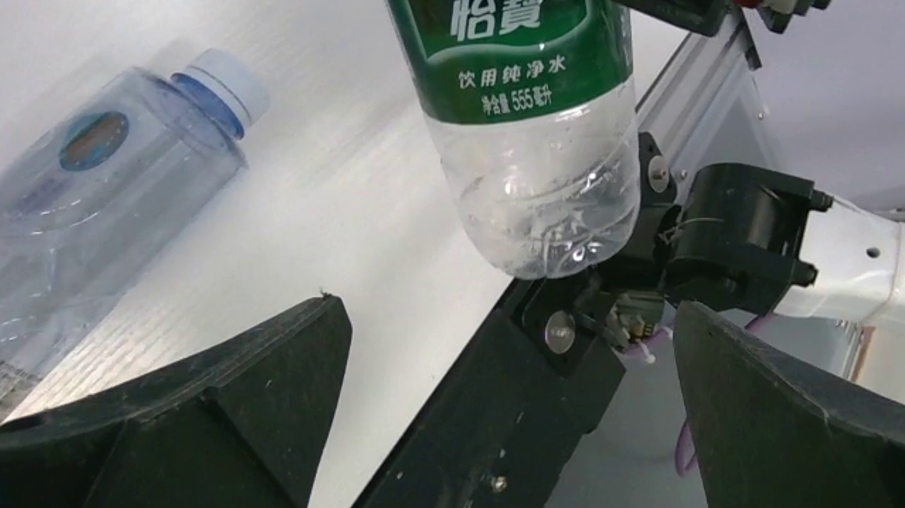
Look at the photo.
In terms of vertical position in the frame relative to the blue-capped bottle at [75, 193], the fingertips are further down.
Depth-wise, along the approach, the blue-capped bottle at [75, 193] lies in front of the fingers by 0.08 metres.
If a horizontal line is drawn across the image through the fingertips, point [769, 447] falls below it.
